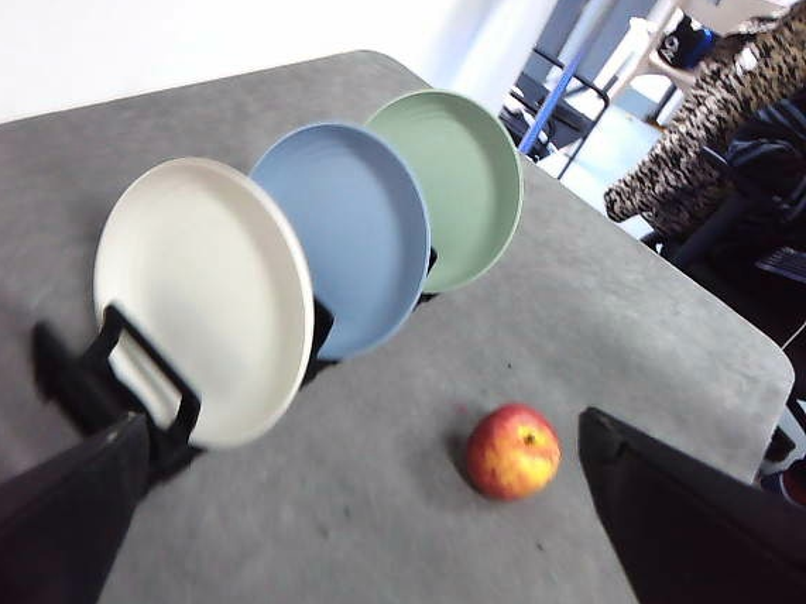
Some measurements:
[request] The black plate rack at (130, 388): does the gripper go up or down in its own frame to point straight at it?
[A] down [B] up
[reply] A
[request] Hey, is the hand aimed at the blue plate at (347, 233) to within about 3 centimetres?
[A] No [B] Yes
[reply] A
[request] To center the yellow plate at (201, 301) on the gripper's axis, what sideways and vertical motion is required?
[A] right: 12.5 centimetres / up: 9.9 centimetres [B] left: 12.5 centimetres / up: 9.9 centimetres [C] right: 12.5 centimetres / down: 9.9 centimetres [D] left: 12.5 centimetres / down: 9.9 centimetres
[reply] D
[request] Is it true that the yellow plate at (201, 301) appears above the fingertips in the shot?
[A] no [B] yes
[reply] B
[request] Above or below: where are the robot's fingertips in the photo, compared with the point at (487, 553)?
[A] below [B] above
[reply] B
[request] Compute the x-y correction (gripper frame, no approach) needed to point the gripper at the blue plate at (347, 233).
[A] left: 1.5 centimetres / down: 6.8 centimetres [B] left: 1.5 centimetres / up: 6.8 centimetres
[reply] A
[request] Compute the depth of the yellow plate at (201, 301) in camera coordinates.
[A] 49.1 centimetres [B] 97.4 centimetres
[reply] A
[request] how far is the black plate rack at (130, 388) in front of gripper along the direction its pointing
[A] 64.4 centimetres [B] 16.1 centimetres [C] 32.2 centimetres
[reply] C
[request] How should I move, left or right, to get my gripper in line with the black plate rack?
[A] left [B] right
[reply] A
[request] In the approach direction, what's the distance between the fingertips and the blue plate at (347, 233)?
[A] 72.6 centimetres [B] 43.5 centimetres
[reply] B
